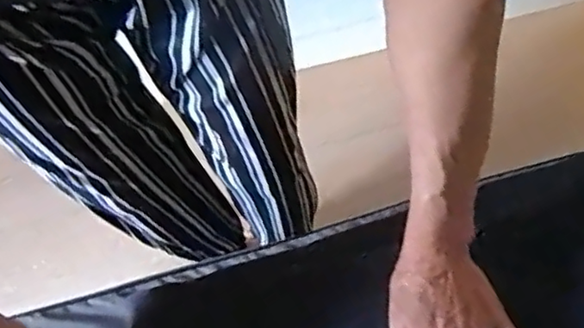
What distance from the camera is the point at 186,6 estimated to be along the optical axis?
0.559 m

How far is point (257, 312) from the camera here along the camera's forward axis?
537 mm

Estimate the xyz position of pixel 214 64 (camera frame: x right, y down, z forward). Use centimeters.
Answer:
(-6.5, -8.7, 61.1)

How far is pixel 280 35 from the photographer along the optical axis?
62.6cm

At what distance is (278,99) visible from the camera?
66.6 centimetres

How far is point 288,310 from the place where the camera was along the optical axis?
53.9 centimetres

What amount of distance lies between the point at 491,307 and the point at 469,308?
0.023 metres

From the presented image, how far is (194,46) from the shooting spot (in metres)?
0.596

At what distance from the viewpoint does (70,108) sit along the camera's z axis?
0.622 m

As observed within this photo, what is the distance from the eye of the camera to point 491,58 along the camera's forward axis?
37.4 cm

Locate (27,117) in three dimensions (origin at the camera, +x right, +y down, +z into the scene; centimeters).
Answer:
(-22.7, -3.5, 61.2)

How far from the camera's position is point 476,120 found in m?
0.399

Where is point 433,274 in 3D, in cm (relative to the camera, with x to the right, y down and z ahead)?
(10.9, 8.4, 45.1)

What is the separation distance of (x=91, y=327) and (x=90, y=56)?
0.777 feet
